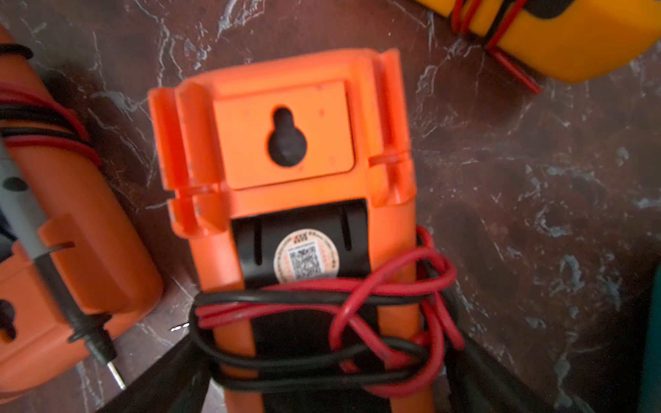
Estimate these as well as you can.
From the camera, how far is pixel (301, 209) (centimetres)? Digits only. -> 7.4
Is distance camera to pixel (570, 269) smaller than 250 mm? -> Yes
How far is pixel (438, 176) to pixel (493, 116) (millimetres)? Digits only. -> 42
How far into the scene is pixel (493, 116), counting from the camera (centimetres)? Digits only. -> 12.4
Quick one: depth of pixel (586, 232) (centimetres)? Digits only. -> 11.9
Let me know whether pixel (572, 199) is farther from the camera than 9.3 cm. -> Yes
